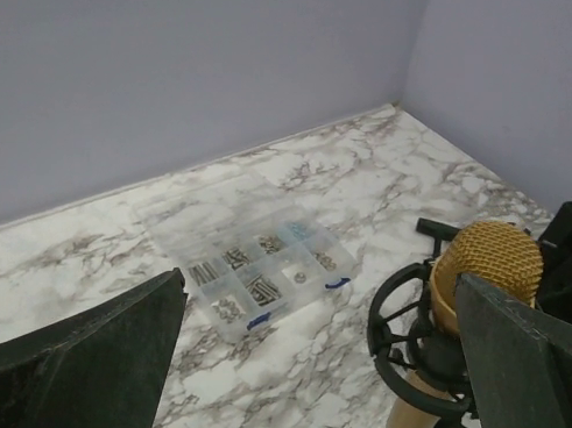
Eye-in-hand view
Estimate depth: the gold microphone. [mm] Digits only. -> 197
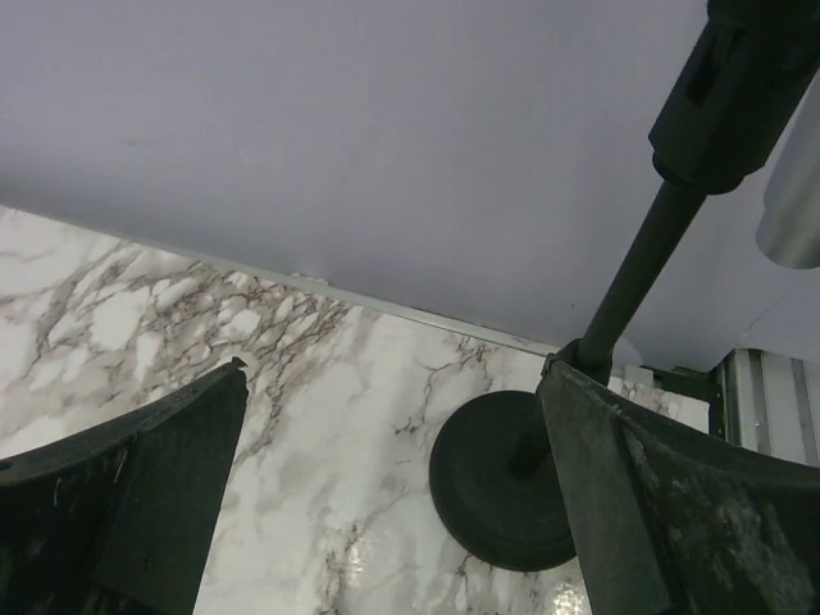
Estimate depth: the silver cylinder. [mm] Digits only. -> 155
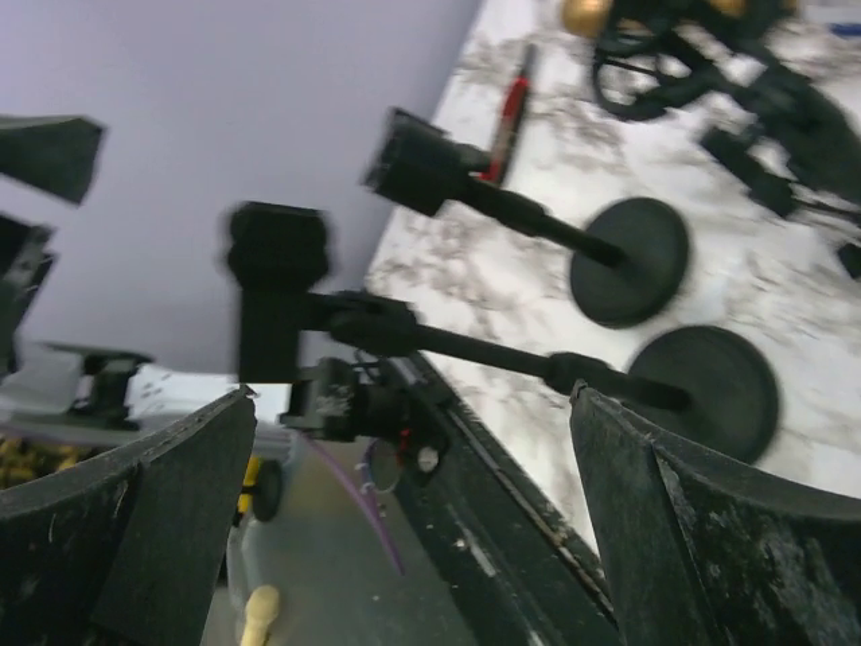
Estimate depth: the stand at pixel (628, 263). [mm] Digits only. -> 416
